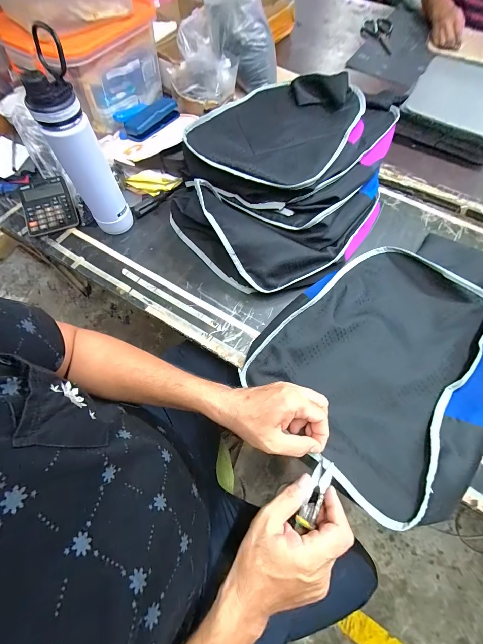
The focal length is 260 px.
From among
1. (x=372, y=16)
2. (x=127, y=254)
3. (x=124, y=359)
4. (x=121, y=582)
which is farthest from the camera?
(x=372, y=16)

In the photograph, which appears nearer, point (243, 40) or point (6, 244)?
point (243, 40)

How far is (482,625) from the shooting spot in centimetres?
88.6

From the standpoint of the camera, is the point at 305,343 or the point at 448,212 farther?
the point at 448,212

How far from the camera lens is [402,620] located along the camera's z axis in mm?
886

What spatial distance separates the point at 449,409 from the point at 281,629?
438mm

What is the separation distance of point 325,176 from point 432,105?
1.500 ft

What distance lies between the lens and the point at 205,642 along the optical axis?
255 millimetres

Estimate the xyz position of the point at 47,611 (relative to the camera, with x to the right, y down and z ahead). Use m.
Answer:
(-0.123, 0.183, 0.166)

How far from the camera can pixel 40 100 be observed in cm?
37.3

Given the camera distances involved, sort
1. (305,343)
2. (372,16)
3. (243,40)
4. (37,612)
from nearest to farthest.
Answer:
(37,612) < (305,343) < (243,40) < (372,16)

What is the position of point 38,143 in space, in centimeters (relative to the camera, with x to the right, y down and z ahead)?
(-45.5, -40.1, 58.4)

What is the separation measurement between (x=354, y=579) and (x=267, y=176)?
29.77 inches

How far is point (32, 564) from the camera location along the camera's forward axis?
17.3cm

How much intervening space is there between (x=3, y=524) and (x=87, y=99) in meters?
0.857

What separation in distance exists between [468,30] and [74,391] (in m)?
1.500

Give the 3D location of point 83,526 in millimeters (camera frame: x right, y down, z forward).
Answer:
(-128, 167, 214)

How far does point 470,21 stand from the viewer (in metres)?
0.836

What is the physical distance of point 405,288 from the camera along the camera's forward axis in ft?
1.594

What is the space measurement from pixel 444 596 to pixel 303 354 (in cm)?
120.9

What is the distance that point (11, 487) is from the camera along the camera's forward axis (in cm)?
17.8

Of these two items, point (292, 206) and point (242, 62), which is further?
point (242, 62)

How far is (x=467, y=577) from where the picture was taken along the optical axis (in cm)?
93.3
